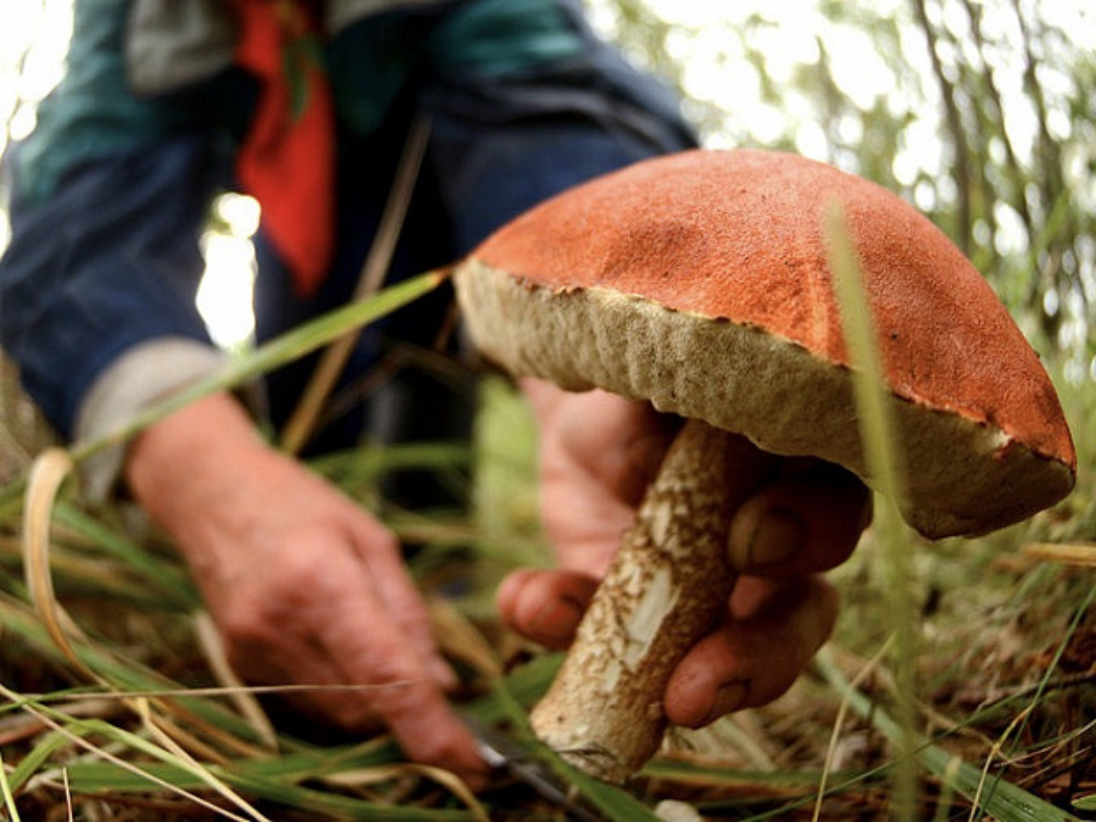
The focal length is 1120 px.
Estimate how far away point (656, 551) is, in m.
0.29
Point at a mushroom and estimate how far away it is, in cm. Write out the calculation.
Position in the image: (749, 386)
Opposite edges: (533, 712), (939, 233)
Size in the image = sqrt((939 - 533)^2 + (712 - 233)^2) = 628 px
True size ≈ 13.5 cm
Depth = focal length * true size / size in the image = 1120 * 13.5 / 628 = 24.1 cm
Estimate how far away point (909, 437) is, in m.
0.23
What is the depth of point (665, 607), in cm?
28.6
